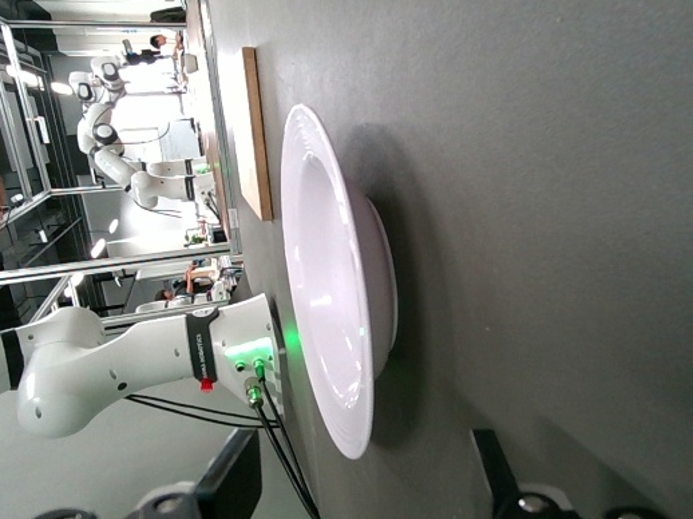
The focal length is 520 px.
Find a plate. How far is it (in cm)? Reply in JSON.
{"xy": [336, 244], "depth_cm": 36.4}
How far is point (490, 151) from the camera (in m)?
0.18
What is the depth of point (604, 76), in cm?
12.7
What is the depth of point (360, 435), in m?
0.28
